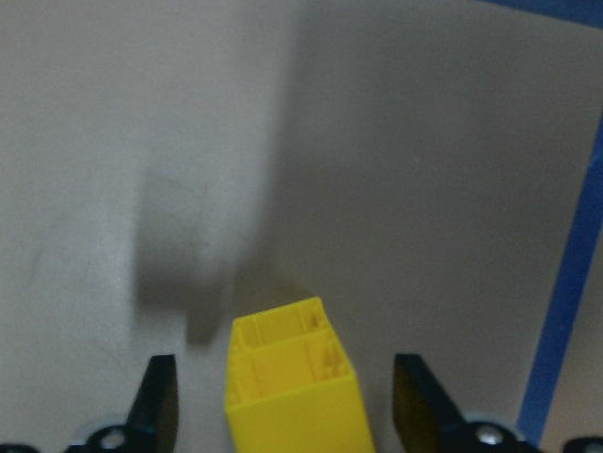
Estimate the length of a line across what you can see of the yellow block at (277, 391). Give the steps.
Physical size ~ 3.2 cm
Endpoints: (225, 404), (354, 372)
Size in the image = sqrt((354 - 225)**2 + (404 - 372)**2) = 133 px
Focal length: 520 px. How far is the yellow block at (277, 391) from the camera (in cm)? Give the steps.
Depth = focal length * physical size / size in the image = 520 * 3.2 / 133 = 12.5 cm
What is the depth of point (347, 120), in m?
0.176
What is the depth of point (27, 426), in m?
0.186
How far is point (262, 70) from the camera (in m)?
0.175
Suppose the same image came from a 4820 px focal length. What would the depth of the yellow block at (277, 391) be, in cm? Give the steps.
Depth = focal length * physical size / size in the image = 4820 * 3.2 / 133 = 116.0 cm
